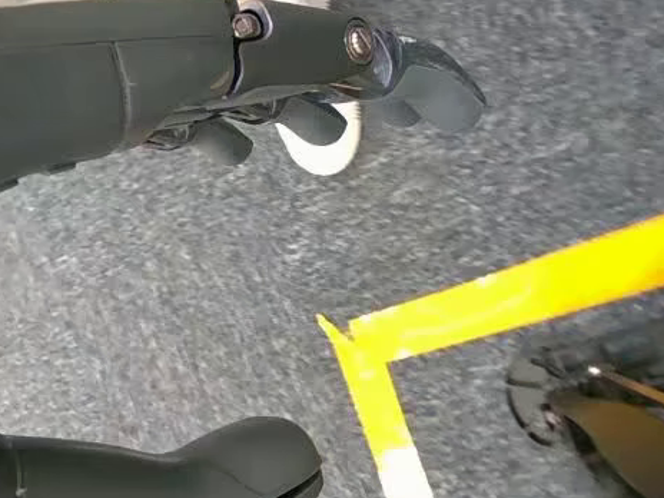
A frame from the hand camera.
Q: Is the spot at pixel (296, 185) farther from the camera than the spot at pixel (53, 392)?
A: no
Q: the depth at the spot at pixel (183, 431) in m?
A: 0.876 metres
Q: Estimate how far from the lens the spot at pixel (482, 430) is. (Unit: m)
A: 0.665 metres
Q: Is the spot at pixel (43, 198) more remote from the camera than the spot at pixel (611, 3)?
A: yes
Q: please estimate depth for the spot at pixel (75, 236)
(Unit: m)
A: 0.942 metres
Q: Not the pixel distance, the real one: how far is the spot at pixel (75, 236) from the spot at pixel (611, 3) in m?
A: 0.776 metres
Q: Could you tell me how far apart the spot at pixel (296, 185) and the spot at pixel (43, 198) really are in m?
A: 0.468 metres
